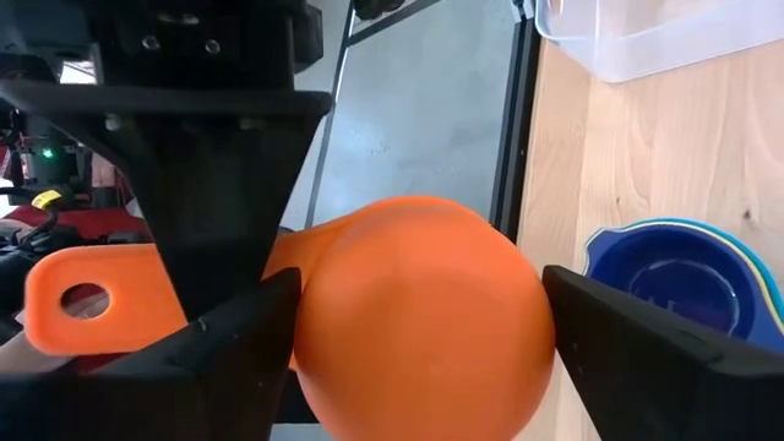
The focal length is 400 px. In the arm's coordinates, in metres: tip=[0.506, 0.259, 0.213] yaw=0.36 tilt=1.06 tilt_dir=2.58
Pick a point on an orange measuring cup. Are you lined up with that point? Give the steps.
Orange measuring cup: at (417, 320)
Spot straight below the gripper: (428, 286)
Offset right in the picture ≈ 0.010 m, ignoring height (the point only appears left of the landing spot because of the viewpoint)
Offset up in the picture ≈ -0.012 m
Picture right, in the arm's axes = (cos(yaw), sin(yaw)) = (cos(0.36), sin(0.36)) = (0.936, 0.352)
Picture up, in the arm's axes = (-sin(yaw), cos(yaw)) = (-0.352, 0.936)
Move = offset right × picture right + offset up × picture up = 0.010 × (0.936, 0.352) + (-0.012) × (-0.352, 0.936) = (0.014, -0.008) m
Target = tip + move = (0.506, 0.259) + (0.014, -0.008) = (0.520, 0.251) m
Length of the move = √(0.014² + (-0.008)²) = 0.016 m
Lined up (within 0.02 m)? 0.016 < 0.02, so yes
